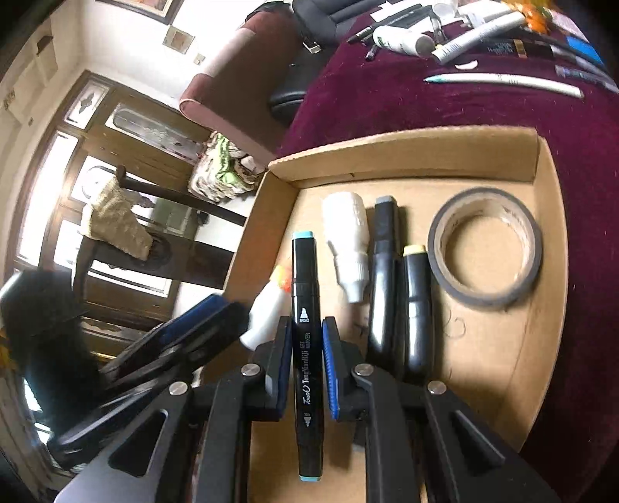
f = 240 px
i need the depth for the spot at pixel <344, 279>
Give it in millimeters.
Maybe 129 mm.
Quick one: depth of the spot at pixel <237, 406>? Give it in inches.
Estimated at 2.4 in.
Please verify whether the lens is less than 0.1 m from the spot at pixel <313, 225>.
No
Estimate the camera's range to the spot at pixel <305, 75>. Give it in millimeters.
The spot at pixel <305, 75> sits about 867 mm away.
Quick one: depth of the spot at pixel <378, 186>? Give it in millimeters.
Looks like 148 mm.
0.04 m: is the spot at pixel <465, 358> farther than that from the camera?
Yes
